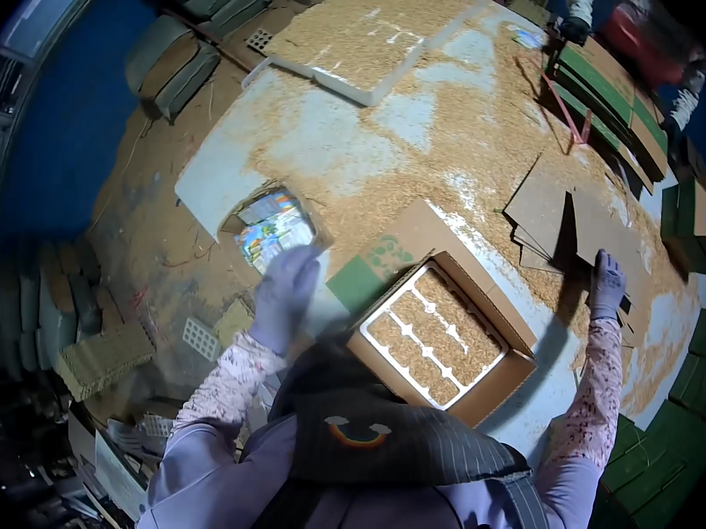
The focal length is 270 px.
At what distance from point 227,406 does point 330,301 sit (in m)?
0.337

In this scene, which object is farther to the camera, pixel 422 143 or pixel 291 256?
pixel 422 143

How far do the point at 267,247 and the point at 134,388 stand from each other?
199.9cm

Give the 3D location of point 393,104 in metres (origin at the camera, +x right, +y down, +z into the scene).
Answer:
(0.100, -0.385, 0.566)

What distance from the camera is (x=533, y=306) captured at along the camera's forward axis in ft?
1.687

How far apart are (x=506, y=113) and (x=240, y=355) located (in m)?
0.749

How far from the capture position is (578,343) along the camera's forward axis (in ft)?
1.599

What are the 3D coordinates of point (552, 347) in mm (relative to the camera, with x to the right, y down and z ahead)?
(484, 203, 503)

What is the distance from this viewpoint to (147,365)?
161.8 cm

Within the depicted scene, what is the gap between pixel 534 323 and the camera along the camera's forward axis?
1.687ft

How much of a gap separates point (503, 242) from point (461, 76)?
440mm

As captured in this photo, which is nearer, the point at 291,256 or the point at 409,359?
the point at 291,256

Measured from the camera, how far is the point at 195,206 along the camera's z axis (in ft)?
2.186

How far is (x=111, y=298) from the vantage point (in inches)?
69.05

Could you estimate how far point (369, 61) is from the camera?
49.6 cm

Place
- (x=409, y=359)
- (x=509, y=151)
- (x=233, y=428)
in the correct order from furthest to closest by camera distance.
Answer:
(x=509, y=151) → (x=409, y=359) → (x=233, y=428)

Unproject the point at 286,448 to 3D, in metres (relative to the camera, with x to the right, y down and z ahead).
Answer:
(-0.058, 0.164, 0.195)

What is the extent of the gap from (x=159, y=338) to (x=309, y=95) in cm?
199.3

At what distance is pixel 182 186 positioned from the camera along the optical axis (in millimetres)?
676

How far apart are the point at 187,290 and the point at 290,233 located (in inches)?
57.85

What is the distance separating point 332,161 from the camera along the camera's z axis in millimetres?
589

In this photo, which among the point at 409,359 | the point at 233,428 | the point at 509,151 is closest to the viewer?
the point at 233,428
